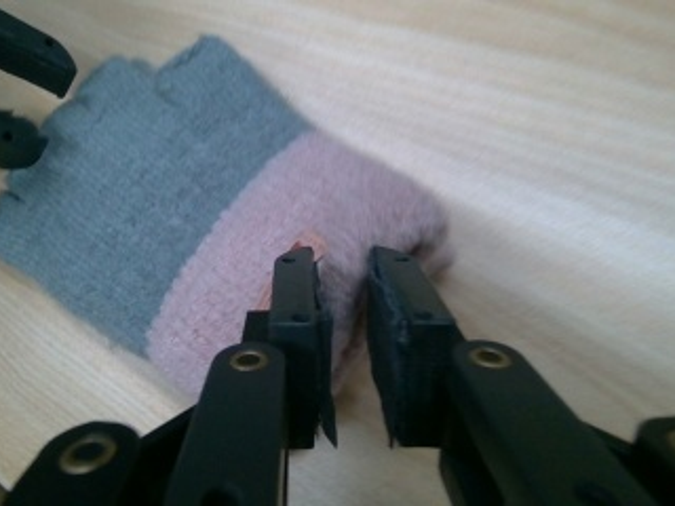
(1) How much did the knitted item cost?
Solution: The photo can't tell me that.
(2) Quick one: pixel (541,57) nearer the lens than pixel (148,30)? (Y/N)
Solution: Y
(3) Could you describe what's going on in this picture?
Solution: A fuzzy knitted item, blue-grey with a pink band, lies on a pale wood-grain surface. The black jaws of a gripper reach in from the bottom, close to the pink part. More black gripper-like parts poke in at the left edge.
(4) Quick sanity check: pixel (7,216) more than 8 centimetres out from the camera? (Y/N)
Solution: Y
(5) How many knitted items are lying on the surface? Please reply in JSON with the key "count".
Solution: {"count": 1}
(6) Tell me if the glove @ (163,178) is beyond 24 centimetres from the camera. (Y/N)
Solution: N
